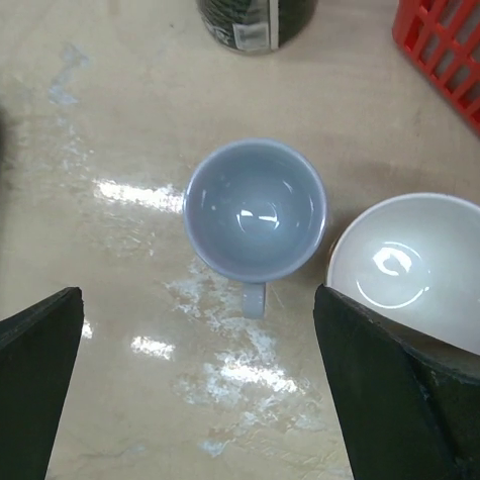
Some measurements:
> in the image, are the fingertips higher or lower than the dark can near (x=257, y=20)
lower
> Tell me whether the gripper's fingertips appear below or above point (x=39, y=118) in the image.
below
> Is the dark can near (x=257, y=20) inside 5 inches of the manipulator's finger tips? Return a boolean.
false
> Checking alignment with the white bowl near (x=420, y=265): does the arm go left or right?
right
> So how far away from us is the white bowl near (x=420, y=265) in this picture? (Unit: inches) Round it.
12
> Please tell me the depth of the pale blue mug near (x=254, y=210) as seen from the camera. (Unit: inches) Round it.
12
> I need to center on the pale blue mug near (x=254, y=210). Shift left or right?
right
